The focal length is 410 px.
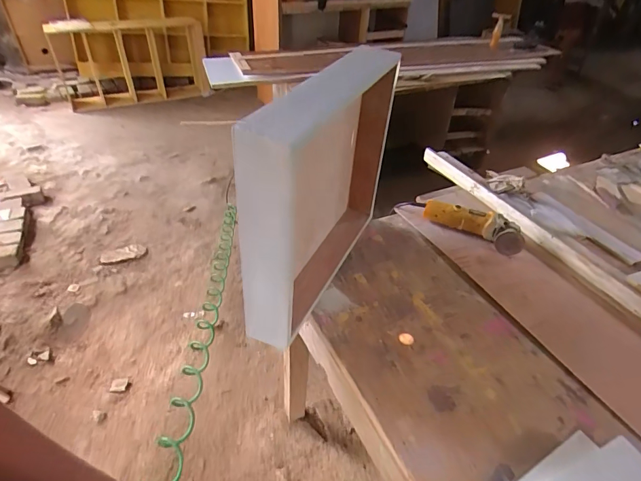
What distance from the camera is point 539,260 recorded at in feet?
3.550

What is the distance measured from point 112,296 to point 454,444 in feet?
5.625

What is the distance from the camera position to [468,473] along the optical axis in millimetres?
679

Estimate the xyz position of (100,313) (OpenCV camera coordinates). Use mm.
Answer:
(-996, 331, 1865)

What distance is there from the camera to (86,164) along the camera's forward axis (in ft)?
8.100

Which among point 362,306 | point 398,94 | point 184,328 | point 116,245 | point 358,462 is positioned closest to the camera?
point 362,306

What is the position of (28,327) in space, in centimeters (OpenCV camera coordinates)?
(-119.9, 35.8, 168.7)

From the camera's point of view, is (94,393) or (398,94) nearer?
(94,393)

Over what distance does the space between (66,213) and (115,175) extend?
0.357 m

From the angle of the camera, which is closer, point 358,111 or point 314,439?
point 358,111

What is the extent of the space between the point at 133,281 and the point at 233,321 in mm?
577

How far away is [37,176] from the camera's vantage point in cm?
239.7

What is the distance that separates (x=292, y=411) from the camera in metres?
1.476

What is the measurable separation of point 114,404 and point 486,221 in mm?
1433

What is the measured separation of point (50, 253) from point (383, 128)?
1.803 meters

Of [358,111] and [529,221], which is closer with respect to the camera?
[358,111]

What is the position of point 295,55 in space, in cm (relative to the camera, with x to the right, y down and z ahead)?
(-13.2, -98.6, 219.1)

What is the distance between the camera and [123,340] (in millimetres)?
1738

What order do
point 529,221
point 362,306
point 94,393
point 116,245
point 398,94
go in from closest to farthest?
point 362,306
point 529,221
point 94,393
point 116,245
point 398,94

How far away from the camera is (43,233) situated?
6.860ft

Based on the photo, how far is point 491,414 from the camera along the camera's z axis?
2.509 ft

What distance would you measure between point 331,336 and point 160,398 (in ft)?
3.208

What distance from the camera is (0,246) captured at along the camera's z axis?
1906 mm
